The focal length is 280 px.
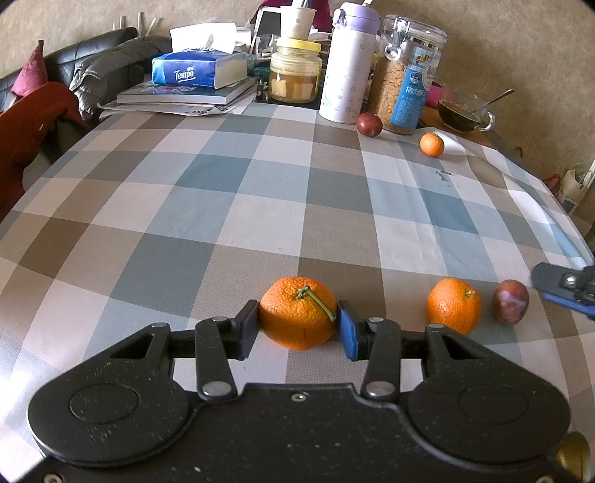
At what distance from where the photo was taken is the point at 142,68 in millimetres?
592

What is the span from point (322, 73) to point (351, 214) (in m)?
0.332

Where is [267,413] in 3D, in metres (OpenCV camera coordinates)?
(-0.007, 0.038, 0.052)

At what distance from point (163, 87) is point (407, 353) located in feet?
1.815

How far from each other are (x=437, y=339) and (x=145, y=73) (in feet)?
2.972

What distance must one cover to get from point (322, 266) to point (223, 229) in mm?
85

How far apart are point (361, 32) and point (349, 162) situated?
19.9cm

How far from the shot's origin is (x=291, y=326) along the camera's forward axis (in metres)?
0.134

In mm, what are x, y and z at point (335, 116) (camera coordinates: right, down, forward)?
(54, -193, 394)

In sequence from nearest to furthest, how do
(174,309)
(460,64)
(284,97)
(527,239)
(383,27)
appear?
(174,309)
(527,239)
(383,27)
(284,97)
(460,64)

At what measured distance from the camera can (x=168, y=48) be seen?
2.275ft

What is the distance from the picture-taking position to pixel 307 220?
0.237 meters

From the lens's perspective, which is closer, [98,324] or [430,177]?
[98,324]

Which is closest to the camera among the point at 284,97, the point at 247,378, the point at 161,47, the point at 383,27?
the point at 247,378

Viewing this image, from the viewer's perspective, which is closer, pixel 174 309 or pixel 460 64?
pixel 174 309

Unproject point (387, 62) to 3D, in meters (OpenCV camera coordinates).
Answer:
(0.131, -0.268, 0.337)

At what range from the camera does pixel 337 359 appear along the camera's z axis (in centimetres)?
15.6

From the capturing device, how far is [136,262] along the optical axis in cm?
18.3

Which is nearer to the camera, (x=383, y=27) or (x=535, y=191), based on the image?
(x=383, y=27)

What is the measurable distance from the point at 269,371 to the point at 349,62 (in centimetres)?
39.0

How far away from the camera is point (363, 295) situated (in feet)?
0.627

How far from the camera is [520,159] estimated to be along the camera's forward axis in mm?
498

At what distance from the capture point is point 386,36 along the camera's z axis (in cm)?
30.4
